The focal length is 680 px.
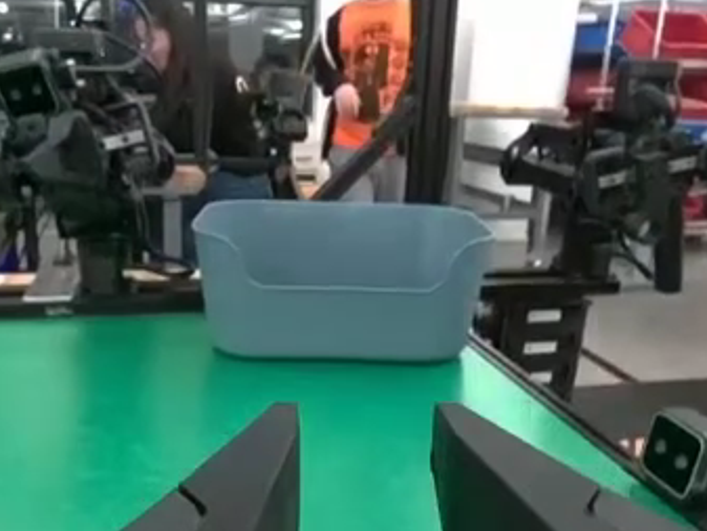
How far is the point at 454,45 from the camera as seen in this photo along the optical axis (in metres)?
0.769

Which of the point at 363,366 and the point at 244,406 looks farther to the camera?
the point at 363,366

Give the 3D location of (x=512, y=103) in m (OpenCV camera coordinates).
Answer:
(0.905, -0.922, 4.070)

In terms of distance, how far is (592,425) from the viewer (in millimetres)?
517

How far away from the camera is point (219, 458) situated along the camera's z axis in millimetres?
81

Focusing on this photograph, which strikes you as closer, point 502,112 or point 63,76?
point 63,76

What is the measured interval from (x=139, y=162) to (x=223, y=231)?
15.1 centimetres

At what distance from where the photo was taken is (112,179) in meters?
0.606

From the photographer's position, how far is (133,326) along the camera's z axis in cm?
67.4

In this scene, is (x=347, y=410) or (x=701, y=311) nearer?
(x=347, y=410)

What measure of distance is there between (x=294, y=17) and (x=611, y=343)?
2.899 metres

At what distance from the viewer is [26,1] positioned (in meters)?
4.300

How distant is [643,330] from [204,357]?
3.330 meters

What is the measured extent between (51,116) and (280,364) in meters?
0.287

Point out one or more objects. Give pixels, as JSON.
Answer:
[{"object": "orange shirt", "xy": [370, 47]}]

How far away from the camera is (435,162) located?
0.792 m

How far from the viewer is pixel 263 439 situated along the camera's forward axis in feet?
0.289

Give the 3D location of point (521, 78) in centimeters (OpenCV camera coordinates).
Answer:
(105.1, -117.6, 449.8)
